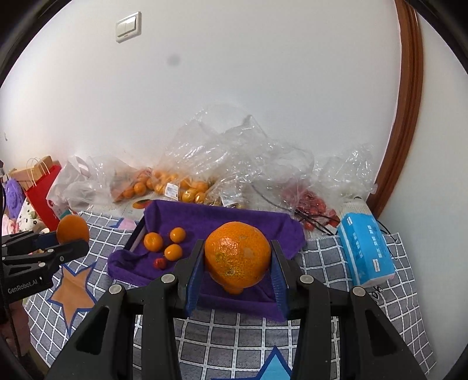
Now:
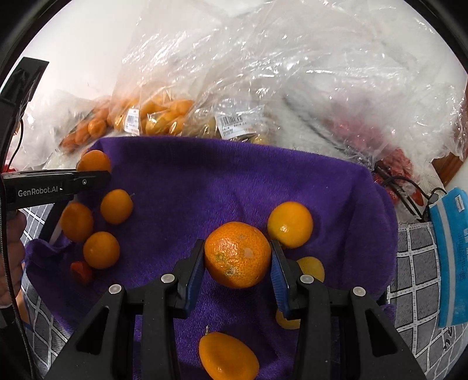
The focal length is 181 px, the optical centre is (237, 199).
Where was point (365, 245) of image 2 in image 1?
[284, 245]
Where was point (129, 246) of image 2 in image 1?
[186, 252]
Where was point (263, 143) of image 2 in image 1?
[242, 208]
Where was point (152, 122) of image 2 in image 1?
[187, 195]
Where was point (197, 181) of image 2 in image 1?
[214, 225]
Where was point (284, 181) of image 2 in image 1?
[251, 224]
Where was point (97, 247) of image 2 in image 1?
[174, 250]
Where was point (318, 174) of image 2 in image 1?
[264, 220]
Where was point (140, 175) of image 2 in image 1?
[184, 222]
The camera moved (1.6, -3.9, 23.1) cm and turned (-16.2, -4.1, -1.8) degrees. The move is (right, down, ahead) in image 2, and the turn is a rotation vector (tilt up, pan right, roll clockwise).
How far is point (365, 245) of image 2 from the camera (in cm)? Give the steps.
Same point in image 1: (284, 245)
Lens distortion: too large to triangulate
Estimated depth ≈ 11.1 cm
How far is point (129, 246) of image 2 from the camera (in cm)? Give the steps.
Same point in image 1: (186, 252)
Lens distortion: too large to triangulate
Estimated depth ≈ 13.6 cm
